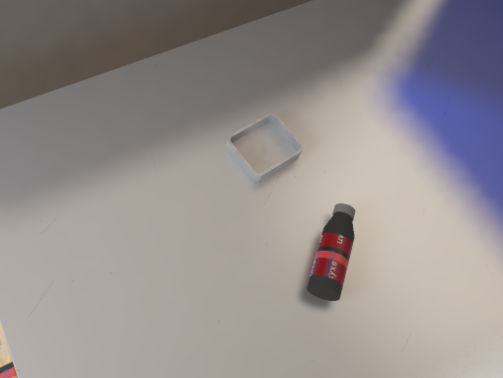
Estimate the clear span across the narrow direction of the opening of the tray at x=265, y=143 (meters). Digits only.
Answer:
0.074
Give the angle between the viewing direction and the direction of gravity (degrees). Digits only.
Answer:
28
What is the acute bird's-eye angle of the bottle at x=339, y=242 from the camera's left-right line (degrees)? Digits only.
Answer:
72
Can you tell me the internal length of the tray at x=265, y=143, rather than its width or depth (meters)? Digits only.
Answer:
0.088
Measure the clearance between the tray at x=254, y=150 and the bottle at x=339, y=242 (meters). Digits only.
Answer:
0.095
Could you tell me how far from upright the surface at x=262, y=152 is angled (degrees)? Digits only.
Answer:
90
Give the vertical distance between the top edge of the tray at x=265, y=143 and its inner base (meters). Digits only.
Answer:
0.021
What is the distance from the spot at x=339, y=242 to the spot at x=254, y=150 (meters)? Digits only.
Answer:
0.195
